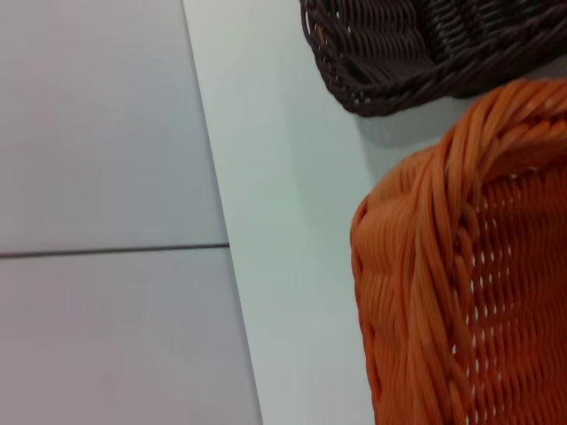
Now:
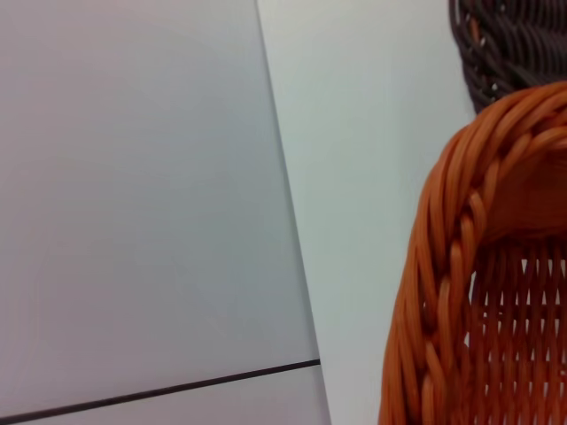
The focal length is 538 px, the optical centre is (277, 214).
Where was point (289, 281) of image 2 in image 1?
[204, 184]
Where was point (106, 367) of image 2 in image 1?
[59, 229]
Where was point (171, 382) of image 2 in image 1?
[110, 246]
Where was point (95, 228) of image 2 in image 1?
[45, 130]
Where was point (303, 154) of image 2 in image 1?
[212, 83]
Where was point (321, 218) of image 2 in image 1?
[227, 133]
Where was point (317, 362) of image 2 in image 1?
[227, 245]
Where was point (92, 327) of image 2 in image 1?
[47, 201]
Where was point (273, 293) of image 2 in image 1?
[190, 191]
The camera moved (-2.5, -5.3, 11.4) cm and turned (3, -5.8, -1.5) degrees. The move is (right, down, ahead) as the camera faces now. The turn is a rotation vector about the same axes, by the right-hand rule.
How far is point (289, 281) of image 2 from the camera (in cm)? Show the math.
In image 1: (204, 184)
Lens distortion: small
Without the rotation = (204, 184) rotated by (-3, 5.8, 1.5) degrees = (259, 211)
Shift in y = 211 - 281 = -70 px
Pixels from centre = 211 - 214 = -3 px
Depth = (focal length * move down - pixels from centre * move ahead) / shift = (538 * (-5.3) - (-3) * 11.4) / (-70) = (-2851.4 - (-34.2)) / (-70) = -2817.2 / (-70) = 40.2 cm
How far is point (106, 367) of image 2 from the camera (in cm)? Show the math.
In image 1: (59, 229)
Lens distortion: small
Without the rotation = (59, 229) rotated by (-3, 5.8, 1.5) degrees = (119, 251)
Shift in y = 251 - 367 = -116 px
Pixels from centre = 251 - 214 = 37 px
Depth = (focal length * move down - pixels from centre * move ahead) / shift = (538 * (-5.3) - 37 * 11.4) / (-116) = (-2851.4 - 421.8) / (-116) = -3273.2 / (-116) = 28.2 cm
